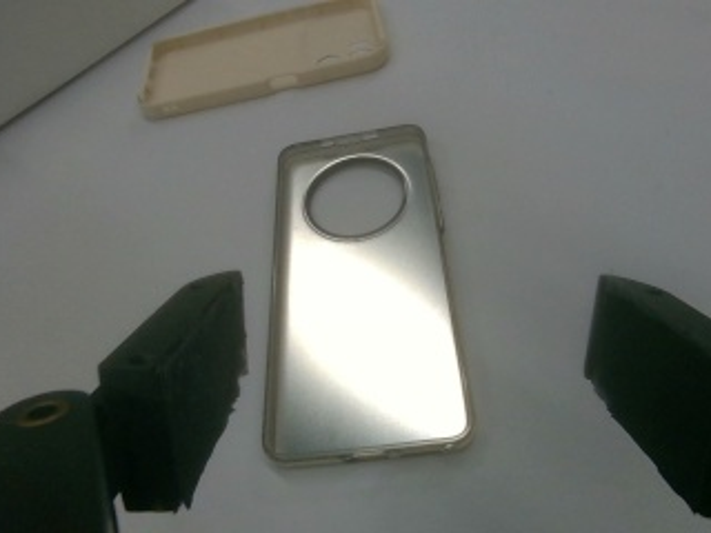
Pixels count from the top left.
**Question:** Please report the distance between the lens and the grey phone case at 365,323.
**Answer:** That's 20.5 cm.

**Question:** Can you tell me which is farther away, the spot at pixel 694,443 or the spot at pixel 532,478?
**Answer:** The spot at pixel 532,478 is farther.

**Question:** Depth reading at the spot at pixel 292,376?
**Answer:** I'd estimate 19.9 cm.

